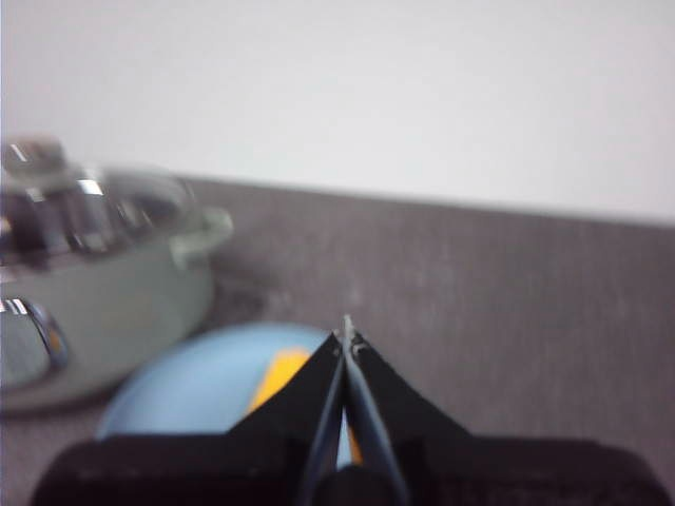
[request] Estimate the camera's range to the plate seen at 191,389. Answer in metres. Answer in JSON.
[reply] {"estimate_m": 0.382}
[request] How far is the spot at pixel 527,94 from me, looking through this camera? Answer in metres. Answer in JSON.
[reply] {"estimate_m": 0.675}
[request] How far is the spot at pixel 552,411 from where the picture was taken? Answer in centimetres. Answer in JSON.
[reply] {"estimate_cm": 36.9}
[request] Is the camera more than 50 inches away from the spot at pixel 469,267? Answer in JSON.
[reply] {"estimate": false}
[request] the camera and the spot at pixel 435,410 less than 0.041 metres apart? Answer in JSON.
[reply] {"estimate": false}
